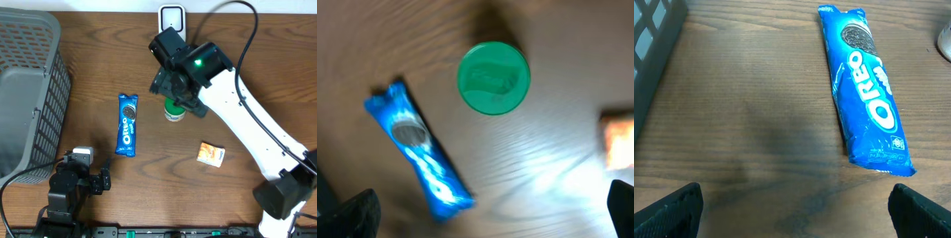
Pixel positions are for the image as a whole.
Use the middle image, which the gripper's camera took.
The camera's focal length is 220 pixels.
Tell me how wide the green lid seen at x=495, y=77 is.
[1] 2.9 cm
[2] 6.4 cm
2
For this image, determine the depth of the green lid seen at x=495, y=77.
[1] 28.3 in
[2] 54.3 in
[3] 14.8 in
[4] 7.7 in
4
